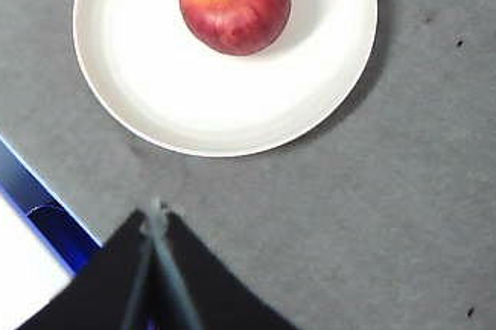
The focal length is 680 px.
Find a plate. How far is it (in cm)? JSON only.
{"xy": [198, 101], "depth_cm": 45.6}
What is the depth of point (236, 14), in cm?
41.0
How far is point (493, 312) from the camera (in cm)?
39.6
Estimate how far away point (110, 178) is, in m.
0.456
